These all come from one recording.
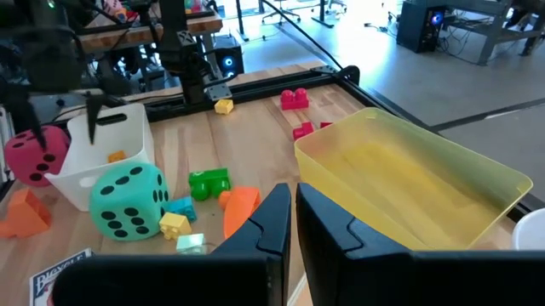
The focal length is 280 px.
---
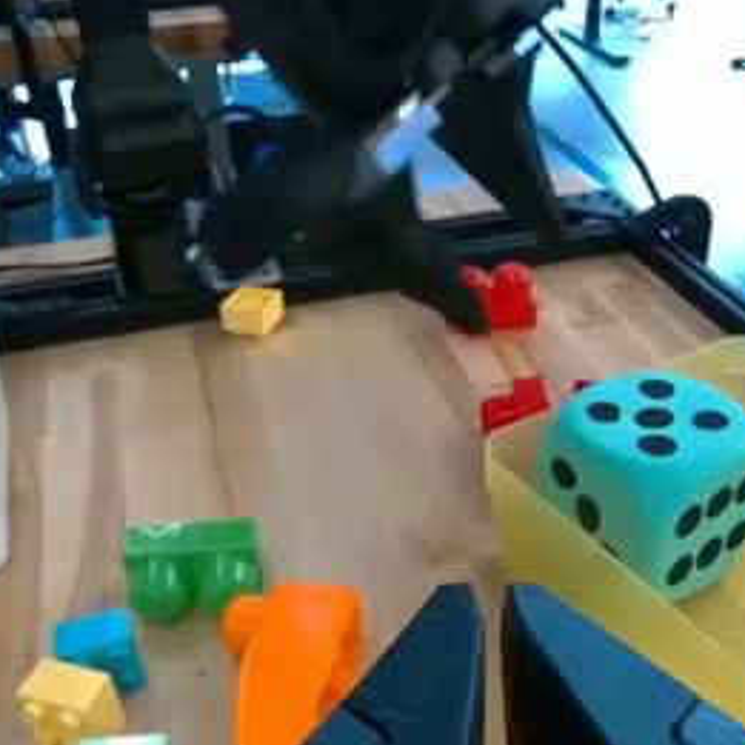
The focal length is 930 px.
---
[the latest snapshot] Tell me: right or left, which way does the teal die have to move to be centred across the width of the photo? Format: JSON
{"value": "left"}
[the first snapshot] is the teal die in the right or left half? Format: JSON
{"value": "left"}
